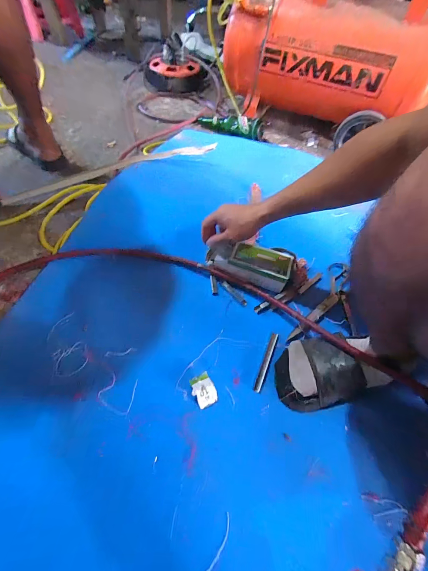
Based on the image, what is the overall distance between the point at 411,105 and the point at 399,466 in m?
0.95

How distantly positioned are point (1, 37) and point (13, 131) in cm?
27.7

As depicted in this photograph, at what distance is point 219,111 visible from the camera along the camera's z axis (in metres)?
1.01

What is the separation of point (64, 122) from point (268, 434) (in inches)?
43.55

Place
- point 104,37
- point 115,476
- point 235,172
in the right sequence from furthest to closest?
point 104,37
point 235,172
point 115,476

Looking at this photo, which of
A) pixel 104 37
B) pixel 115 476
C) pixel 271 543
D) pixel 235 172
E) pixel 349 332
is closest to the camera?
pixel 271 543

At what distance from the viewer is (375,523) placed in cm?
33.0

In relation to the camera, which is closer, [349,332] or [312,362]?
[312,362]

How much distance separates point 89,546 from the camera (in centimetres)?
30.7

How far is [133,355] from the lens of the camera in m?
0.43

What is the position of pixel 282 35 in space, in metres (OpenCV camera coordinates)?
(0.193, -0.708, 0.743)

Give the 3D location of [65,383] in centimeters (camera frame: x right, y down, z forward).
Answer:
(-23.2, 15.3, 40.7)

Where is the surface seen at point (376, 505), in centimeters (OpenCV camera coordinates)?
(21.2, 28.7, 34.2)

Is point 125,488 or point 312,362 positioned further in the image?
point 312,362

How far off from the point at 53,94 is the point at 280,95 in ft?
2.70

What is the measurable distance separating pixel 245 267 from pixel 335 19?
78.4 cm

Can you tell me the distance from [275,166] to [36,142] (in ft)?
2.14

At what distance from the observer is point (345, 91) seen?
762 millimetres

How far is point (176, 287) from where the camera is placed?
0.51 meters

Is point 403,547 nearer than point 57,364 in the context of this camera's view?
Yes

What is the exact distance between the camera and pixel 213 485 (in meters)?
0.34

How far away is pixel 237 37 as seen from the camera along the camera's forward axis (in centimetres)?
76.1

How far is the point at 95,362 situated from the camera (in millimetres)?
425
